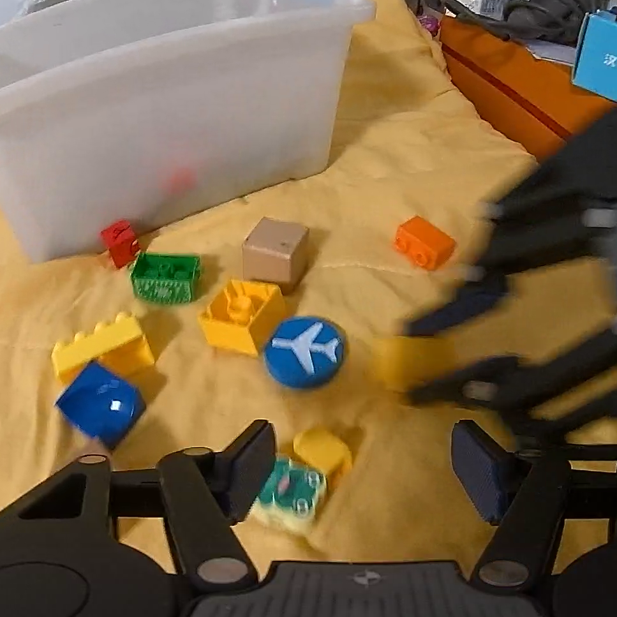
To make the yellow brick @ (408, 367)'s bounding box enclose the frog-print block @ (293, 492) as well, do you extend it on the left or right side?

Left.

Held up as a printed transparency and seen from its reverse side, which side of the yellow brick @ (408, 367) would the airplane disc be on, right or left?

Right.

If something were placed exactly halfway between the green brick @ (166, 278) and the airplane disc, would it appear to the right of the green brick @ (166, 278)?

Yes.

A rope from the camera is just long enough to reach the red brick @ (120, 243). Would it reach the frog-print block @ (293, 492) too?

Yes.

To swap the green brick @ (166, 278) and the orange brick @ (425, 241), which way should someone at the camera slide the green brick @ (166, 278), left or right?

Right.

